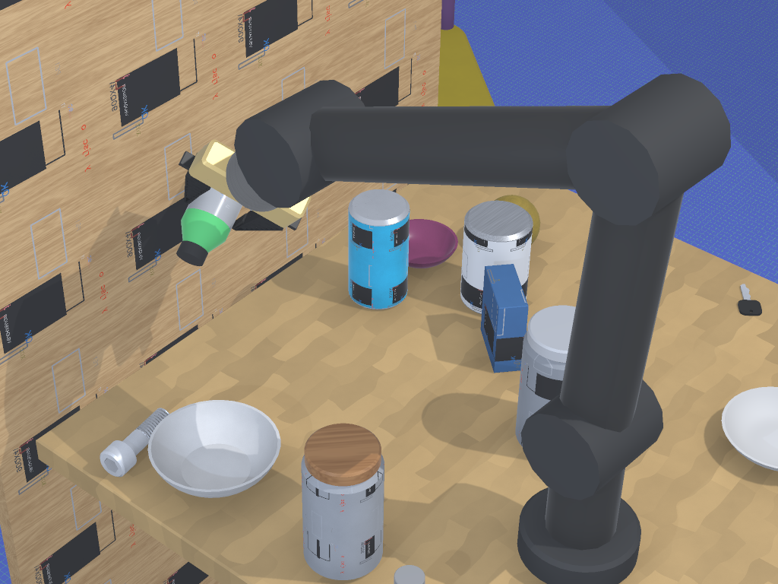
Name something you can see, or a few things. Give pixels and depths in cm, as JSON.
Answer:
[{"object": "bowl", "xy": [430, 243], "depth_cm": 186.7}, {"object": "can", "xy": [494, 245], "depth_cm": 170.6}]

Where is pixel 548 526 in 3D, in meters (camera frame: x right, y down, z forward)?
(0.146, 0.215, 1.469)

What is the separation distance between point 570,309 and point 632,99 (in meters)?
0.40

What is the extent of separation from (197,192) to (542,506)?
0.47 meters

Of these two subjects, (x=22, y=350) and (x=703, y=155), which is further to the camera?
(x=22, y=350)

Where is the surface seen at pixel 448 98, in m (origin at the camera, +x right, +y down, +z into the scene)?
(0.092, -0.298, 2.471)

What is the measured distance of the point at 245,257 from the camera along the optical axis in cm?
186.3

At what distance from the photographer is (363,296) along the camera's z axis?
5.789 feet

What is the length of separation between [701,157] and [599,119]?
0.08 metres

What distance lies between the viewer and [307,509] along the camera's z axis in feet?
4.68

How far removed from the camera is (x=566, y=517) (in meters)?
1.44

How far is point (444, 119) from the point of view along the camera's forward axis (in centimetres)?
130.1

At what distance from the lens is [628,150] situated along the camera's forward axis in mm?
1162

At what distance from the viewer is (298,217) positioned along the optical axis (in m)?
1.56

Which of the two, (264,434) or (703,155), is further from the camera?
(264,434)

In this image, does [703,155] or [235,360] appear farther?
[235,360]

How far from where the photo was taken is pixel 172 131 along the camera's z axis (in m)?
1.67

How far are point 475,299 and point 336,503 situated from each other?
0.43 m
